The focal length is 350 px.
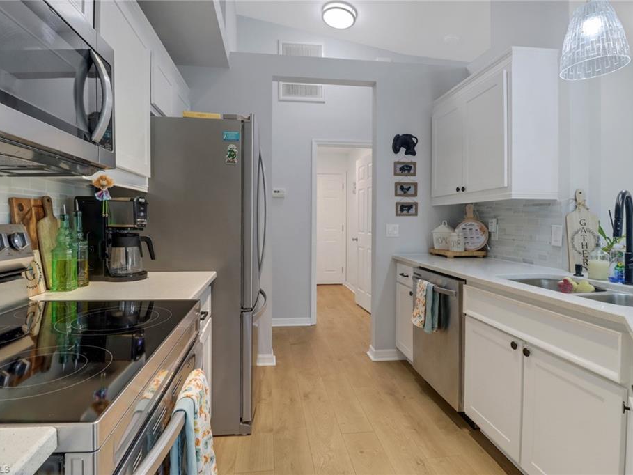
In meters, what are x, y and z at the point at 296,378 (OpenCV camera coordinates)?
(-0.15, 1.07, 2.70)

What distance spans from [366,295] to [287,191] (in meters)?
1.77

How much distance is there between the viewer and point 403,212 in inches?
121

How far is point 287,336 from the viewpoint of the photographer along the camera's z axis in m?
3.73

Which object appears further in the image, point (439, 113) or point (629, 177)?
point (439, 113)

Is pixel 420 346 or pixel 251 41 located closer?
pixel 420 346

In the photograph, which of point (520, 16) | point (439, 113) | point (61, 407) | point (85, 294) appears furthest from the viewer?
point (439, 113)

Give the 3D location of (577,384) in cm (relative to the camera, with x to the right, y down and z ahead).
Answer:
(93, 53, 127)

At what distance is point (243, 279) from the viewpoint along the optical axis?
1996mm

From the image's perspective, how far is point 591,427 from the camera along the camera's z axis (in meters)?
1.20

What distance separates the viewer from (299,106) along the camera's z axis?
4195 mm

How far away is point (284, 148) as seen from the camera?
4.15 meters

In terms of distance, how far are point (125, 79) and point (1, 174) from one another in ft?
2.02

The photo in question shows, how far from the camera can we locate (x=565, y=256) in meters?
2.13

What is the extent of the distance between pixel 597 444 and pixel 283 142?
372 centimetres

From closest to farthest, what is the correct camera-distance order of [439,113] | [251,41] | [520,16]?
[520,16] < [439,113] < [251,41]

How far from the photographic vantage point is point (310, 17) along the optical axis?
3.83 metres

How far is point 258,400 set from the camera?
237 centimetres

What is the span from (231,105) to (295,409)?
7.54 ft

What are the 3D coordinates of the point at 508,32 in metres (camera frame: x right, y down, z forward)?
(1.37, -1.46, 2.52)

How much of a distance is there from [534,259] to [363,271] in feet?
8.97

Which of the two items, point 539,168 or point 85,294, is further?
point 539,168

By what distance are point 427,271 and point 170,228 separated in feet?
5.39
